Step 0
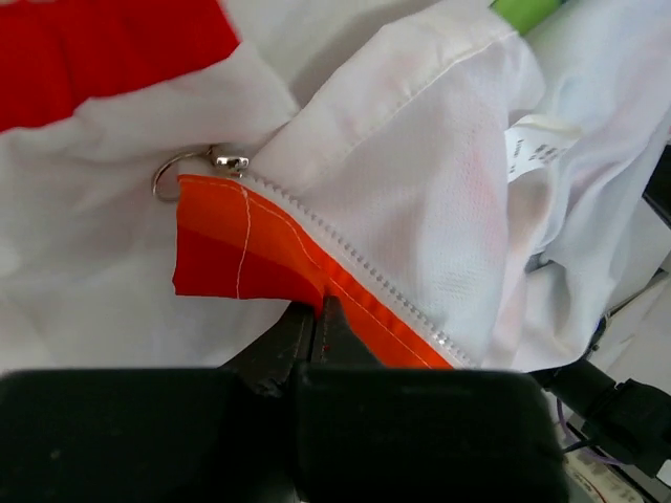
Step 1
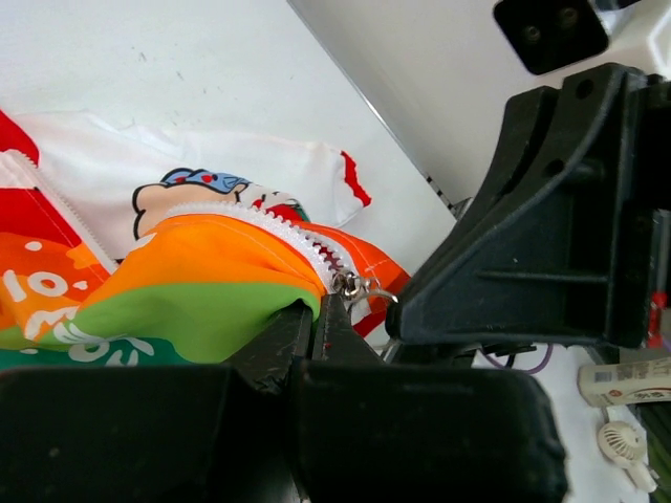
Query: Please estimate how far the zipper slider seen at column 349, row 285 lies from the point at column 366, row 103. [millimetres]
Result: 544 millimetres
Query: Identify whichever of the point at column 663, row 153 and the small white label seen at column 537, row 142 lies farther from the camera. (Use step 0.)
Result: the point at column 663, row 153
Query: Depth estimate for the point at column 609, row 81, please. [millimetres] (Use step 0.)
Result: 204 millimetres
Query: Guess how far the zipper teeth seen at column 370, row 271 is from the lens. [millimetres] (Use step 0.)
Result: 143 millimetres
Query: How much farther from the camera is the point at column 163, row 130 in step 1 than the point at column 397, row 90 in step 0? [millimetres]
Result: 256 millimetres
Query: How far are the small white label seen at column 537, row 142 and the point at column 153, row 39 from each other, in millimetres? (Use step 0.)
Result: 147 millimetres
